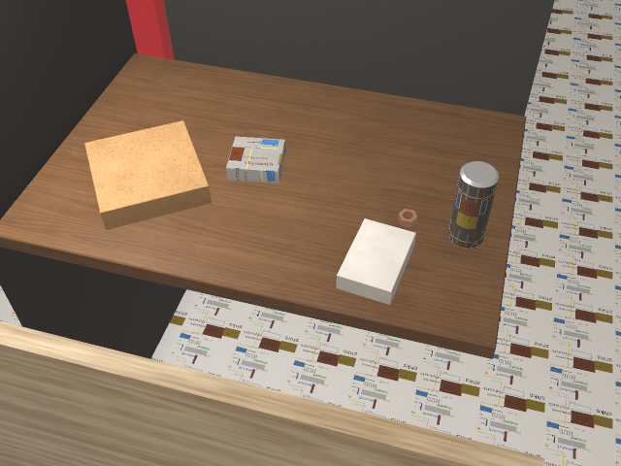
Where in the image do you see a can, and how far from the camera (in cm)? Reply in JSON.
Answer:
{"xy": [473, 204], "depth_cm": 99.1}

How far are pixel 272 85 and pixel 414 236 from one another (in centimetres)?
47.6

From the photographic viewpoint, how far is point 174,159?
114.9 centimetres

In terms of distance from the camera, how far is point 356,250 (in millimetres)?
1023

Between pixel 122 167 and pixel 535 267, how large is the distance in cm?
131.0

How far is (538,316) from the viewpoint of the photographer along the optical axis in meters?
1.910

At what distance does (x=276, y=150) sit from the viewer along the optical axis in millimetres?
1179

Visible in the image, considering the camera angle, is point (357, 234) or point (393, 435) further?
point (357, 234)

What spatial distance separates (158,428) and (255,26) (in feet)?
3.648

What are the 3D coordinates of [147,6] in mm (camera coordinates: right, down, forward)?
(-505, -704, 2204)

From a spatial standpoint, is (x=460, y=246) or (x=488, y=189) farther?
(x=460, y=246)

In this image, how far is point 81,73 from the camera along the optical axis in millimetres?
1260

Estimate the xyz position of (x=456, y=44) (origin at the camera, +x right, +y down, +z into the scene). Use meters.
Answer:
(0.294, -0.381, 1.430)

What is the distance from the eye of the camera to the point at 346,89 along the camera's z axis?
1.338 m

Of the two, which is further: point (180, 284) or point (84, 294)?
point (84, 294)

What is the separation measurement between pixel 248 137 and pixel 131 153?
196 mm

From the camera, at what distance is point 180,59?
5.440 feet

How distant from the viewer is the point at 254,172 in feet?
3.781
